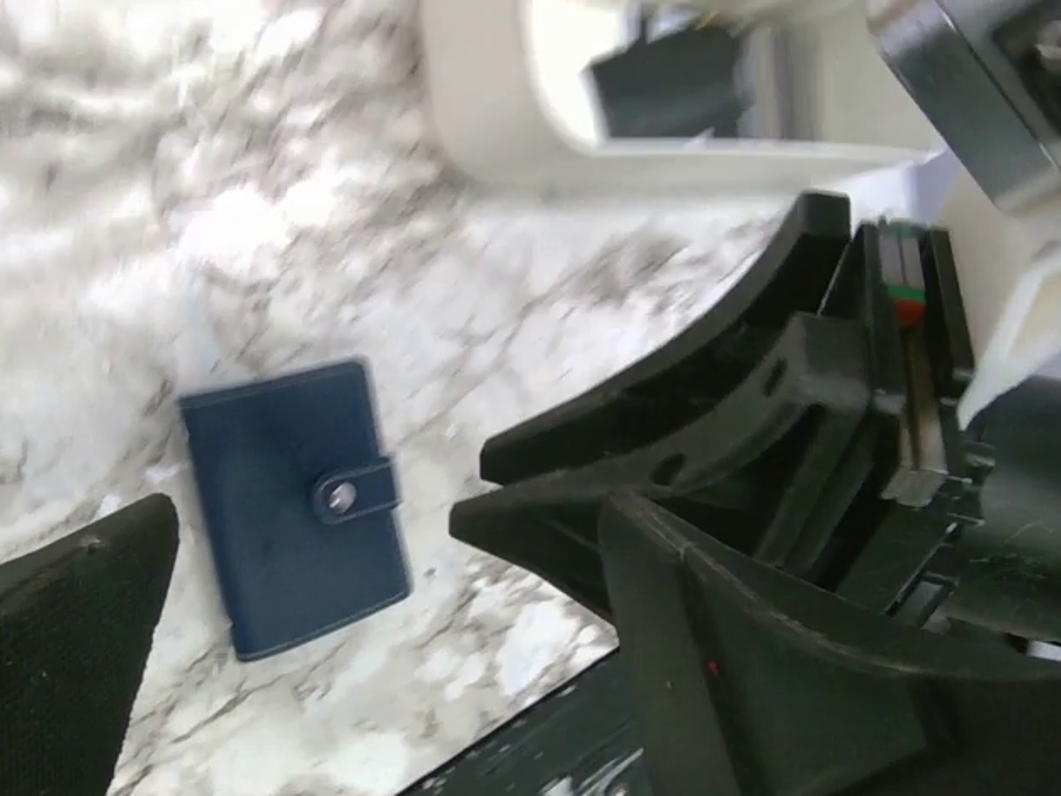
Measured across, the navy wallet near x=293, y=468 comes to 7.7 cm.
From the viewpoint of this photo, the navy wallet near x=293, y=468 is 28.2 cm away.
